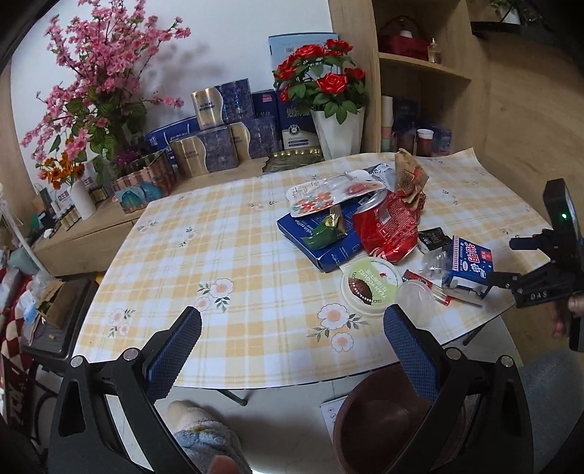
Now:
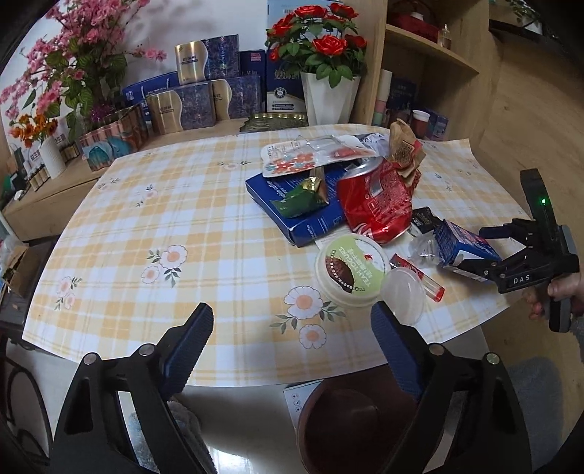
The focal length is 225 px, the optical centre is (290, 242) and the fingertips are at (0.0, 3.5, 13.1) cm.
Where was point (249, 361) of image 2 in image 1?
[292, 364]
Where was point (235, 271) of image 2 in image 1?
[276, 296]
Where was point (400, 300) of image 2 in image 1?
[412, 307]
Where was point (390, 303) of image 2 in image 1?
[404, 308]
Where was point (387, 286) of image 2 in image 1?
[400, 296]
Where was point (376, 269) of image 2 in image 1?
[390, 284]
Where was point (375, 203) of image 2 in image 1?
[385, 229]
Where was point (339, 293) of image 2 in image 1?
[361, 306]
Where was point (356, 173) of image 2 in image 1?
[367, 207]
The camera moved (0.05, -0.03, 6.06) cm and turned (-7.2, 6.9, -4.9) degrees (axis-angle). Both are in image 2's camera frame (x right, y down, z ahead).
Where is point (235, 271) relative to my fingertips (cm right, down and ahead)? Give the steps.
In image 1: (276, 296)
Lens distortion: small
Without the rotation = (276, 296) rotated by (7.2, -6.9, 4.9) degrees = (246, 265)
Disparity in x = 246 - 235 = 11 px
Pixels from centre = 246 - 290 = -44 px
Depth = (focal length * move right - pixels from centre * move ahead) / disparity = (225 * 0.05 - (-44) * 6.06) / 11 = (11.25 - (-266.64)) / 11 = 277.89 / 11 = 25.3 cm
Right of the camera: about -6.3 cm
Down from the camera: about 3.4 cm
Offset = (right, down, depth) - fingertips = (-6.3, 3.4, 25.3) - (0.0, 3.5, 13.1) = (-6.3, -0.1, 12.2) cm
Would closing now pinch that exact spot? no
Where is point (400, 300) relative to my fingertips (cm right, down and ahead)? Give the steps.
In image 1: (412, 307)
Lens distortion: too large to triangulate
Depth by eye: about 22.1 cm
Right of the camera: about 12.1 cm
Down from the camera: about 6.4 cm
Offset = (right, down, depth) - fingertips = (12.1, 6.4, 22.1) - (0.0, 3.5, 13.1) = (12.1, 2.9, 9.0) cm
Would closing now pinch that exact spot? no
